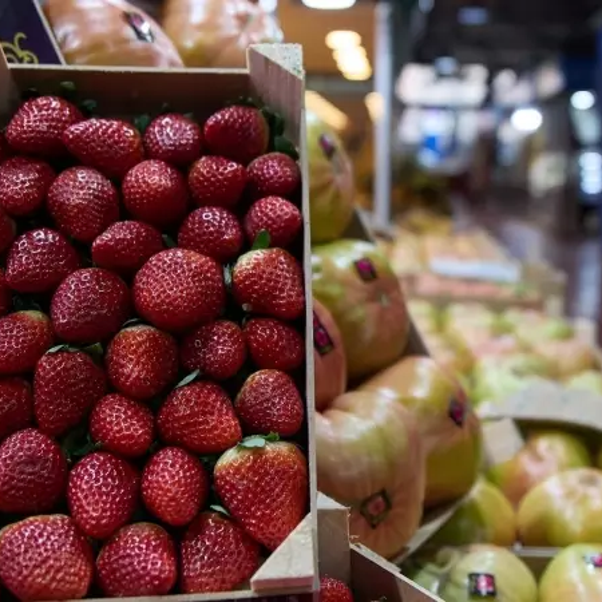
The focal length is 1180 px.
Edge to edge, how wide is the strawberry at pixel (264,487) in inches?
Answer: That'd be about 1.6 inches.
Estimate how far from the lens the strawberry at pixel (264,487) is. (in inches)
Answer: It's roughly 21.1 inches from the lens.
